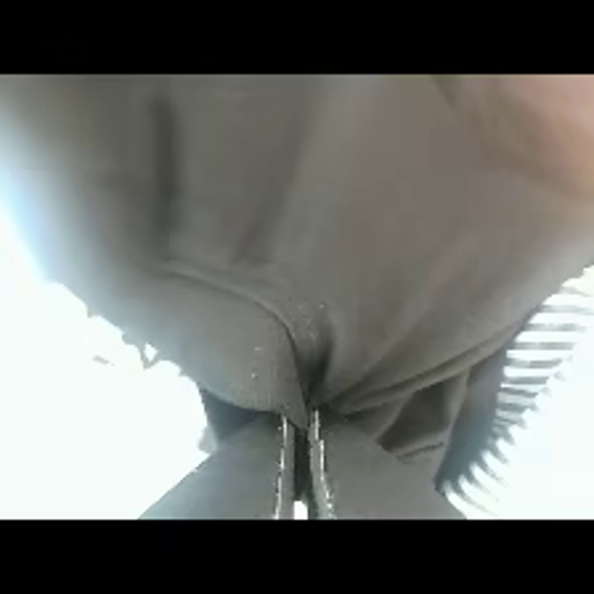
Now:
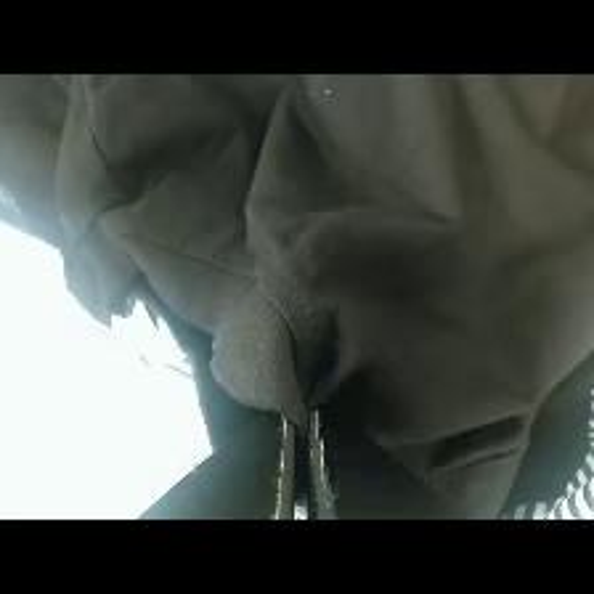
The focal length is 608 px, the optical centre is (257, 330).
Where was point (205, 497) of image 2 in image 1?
on the gripper
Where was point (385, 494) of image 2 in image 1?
on the gripper
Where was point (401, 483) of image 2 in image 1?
on the gripper
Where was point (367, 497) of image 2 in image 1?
on the gripper
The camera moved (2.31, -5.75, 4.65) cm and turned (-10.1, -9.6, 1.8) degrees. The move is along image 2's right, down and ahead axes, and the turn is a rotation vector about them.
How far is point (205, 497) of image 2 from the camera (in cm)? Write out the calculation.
Same point in image 1: it moves with the camera, so can't triangulate
Estimated depth ≈ 10.6 cm
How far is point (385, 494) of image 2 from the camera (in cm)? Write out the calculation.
Same point in image 1: it moves with the camera, so can't triangulate
Estimated depth ≈ 10.7 cm
